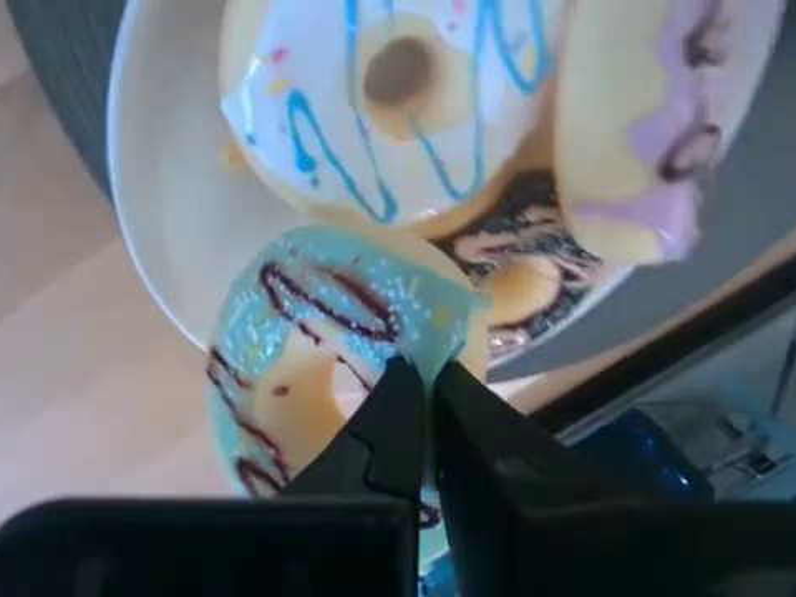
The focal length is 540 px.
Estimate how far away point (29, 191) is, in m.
0.13
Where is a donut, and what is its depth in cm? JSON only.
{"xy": [635, 133], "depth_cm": 11.3}
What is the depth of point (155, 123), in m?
0.11
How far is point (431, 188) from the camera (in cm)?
13.5
